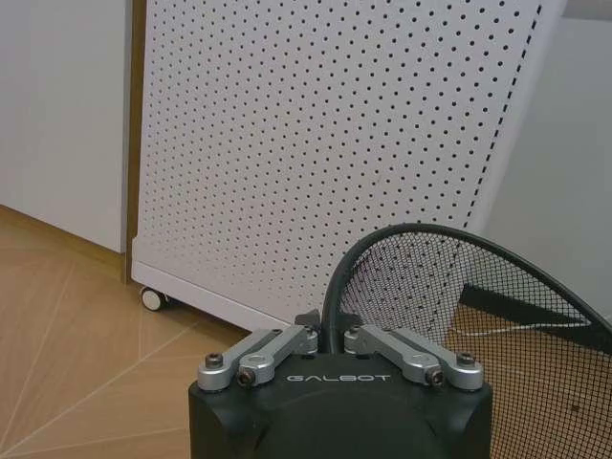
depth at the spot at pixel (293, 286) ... 577mm
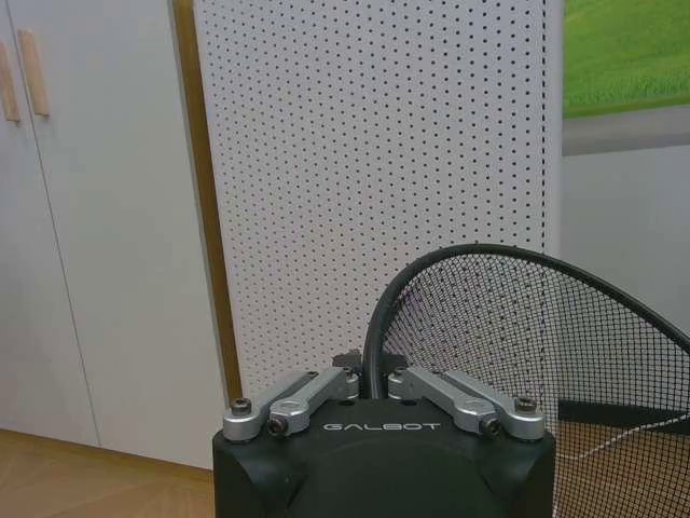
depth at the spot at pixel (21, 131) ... 926mm
